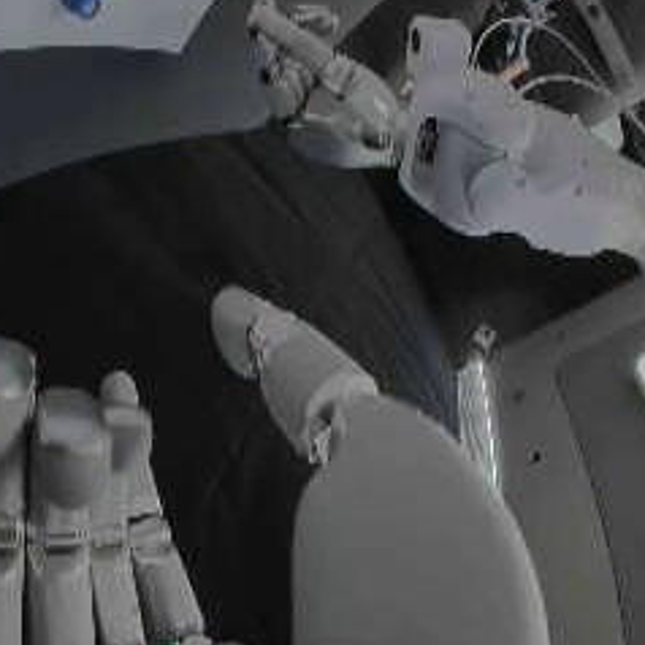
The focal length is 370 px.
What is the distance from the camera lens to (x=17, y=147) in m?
0.235

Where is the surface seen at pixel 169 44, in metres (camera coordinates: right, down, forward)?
(-0.128, -0.225, 0.310)

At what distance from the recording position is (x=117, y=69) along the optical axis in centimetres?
28.3

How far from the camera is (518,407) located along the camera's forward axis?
9.795ft

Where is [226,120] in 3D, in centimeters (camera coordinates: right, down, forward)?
(-15.4, -29.9, 63.0)

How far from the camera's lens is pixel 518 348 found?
334.1cm

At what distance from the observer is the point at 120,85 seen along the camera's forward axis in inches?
12.05

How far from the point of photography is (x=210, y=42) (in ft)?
1.233

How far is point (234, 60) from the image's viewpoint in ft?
1.522

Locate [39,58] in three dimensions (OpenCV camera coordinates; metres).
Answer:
(-0.180, -0.167, 0.191)

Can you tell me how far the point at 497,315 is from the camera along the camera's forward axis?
337.7cm

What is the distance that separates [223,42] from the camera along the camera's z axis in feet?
1.309
